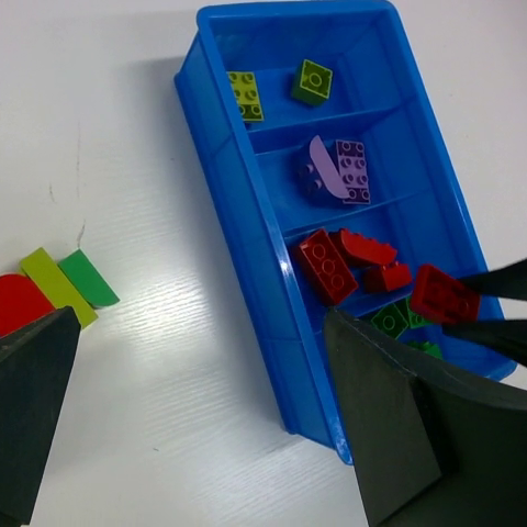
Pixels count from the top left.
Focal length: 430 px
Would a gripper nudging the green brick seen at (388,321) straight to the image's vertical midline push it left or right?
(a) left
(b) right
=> (a) left
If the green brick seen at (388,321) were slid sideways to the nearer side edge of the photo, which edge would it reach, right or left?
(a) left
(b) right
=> (b) right
